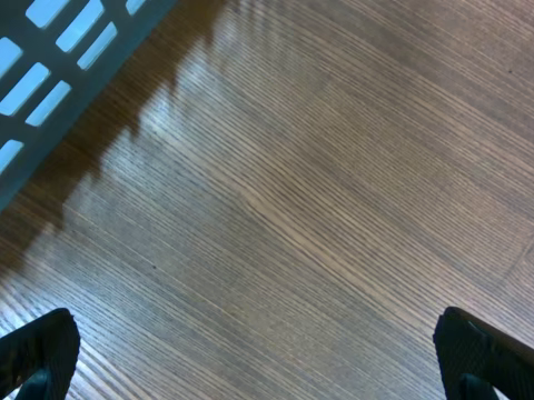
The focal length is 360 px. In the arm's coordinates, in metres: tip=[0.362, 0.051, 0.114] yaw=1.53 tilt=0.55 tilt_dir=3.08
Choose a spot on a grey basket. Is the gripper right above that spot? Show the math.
Grey basket: pixel (11, 61)
Spot straight below the gripper: (255, 274)
Error right in the picture ~ -0.098 m
Error up in the picture ~ 0.092 m
Picture right, in the arm's axes = (cos(yaw), sin(yaw)) = (cos(1.53), sin(1.53)) = (0.041, 0.999)
Picture up, in the arm's axes = (-sin(yaw), cos(yaw)) = (-0.999, 0.041)
Move = error right * picture right + error up * picture up = -0.098 * (0.041, 0.999) + 0.092 * (-0.999, 0.041) = (-0.096, -0.094) m
Goal = tip + move = (0.362, 0.051) + (-0.096, -0.094) = (0.266, -0.043) m
Length of the move = sqrt((-0.096)**2 + (-0.094)**2) = 0.134 m
Lined up (within 0.02 m)? 0.134 >= 0.02, so no
